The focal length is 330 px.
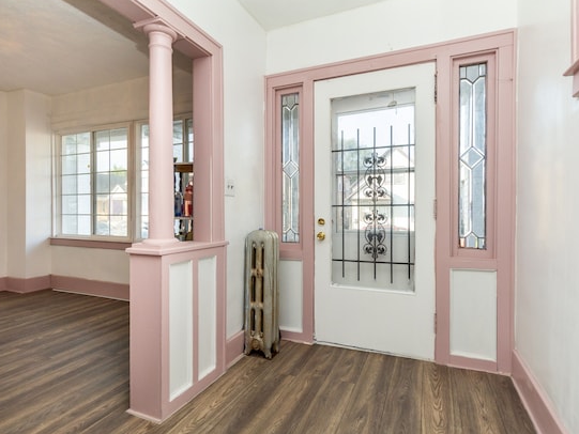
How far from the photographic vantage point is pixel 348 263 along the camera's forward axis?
263cm

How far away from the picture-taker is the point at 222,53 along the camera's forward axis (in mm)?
2296

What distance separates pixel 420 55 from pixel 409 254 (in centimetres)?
145

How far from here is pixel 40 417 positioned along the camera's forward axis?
1.73 metres

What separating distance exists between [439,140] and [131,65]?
331 cm

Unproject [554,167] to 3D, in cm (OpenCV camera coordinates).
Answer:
(124, -23, 152)

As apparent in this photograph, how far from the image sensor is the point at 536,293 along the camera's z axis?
5.69ft

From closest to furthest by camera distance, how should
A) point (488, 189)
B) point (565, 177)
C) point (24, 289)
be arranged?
1. point (565, 177)
2. point (488, 189)
3. point (24, 289)

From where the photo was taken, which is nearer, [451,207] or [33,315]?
[451,207]

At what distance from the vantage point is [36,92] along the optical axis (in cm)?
443

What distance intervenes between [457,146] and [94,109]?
4.33 meters

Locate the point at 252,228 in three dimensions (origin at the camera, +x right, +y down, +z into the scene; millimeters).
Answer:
(-304, 92, 2659)

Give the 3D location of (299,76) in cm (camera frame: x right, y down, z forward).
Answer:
(8, -117, 272)

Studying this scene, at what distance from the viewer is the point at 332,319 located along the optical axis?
8.62 ft

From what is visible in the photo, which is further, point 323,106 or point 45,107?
point 45,107

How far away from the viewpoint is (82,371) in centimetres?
225

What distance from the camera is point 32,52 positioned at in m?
3.33

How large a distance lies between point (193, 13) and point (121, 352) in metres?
2.49

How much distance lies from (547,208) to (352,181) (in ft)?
4.22

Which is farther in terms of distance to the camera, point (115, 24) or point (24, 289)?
point (24, 289)

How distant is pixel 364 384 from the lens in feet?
6.72

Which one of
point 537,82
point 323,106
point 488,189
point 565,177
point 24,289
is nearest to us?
point 565,177

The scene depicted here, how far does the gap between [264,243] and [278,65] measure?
1545 millimetres
